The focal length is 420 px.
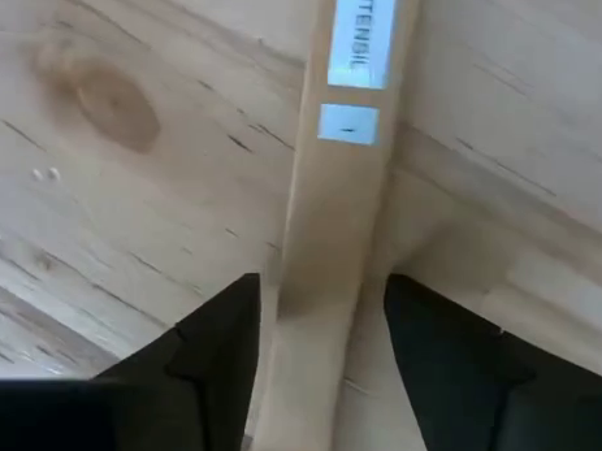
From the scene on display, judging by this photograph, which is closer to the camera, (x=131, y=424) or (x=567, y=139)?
(x=131, y=424)

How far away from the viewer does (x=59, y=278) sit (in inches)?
4.62

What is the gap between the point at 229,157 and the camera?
0.105 m

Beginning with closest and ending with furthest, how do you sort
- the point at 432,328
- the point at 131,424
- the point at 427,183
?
1. the point at 131,424
2. the point at 432,328
3. the point at 427,183

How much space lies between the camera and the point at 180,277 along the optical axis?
0.374 ft

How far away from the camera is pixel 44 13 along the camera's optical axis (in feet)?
0.331

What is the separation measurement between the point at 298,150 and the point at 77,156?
5.9cm

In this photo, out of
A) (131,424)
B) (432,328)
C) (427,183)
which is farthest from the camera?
(427,183)

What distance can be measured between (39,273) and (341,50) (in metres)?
0.102

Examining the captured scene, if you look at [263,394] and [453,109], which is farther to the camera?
[263,394]

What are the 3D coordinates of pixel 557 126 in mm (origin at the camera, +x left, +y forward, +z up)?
(-59, 98, 23)

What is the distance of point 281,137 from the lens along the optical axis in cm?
10.3

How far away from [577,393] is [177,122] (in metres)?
0.095

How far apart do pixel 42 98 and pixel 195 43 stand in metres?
0.043

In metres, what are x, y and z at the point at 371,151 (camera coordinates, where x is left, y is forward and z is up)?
(-0.016, 0.098, 0.017)

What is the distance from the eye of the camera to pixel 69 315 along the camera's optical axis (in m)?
0.120

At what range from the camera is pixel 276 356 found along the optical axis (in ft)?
0.372

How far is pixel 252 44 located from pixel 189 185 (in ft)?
0.124

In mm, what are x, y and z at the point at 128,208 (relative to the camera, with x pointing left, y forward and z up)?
(46, 111, 4)

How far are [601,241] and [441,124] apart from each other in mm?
48

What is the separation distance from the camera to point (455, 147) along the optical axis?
101mm

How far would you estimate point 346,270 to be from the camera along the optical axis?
10.6 cm

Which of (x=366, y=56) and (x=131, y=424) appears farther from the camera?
(x=366, y=56)
